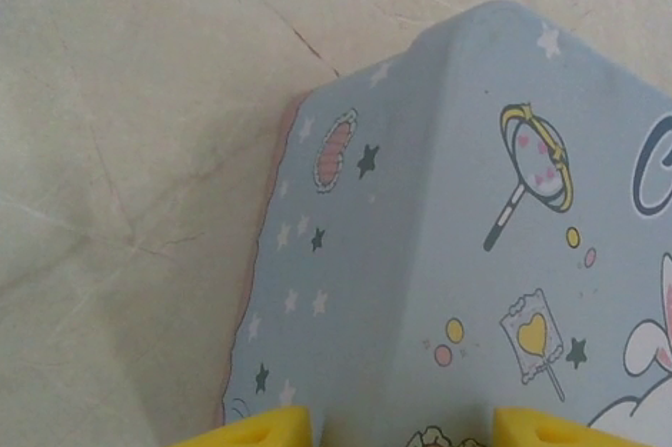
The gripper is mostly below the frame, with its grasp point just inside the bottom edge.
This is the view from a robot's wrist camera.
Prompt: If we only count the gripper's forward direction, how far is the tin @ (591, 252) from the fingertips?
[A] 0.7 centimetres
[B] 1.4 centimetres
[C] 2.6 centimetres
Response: C

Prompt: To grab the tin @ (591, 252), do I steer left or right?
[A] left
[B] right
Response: B

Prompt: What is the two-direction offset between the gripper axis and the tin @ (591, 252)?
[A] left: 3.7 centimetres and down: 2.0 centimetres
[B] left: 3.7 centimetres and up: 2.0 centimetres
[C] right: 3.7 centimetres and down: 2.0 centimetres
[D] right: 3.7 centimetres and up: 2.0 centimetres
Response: D

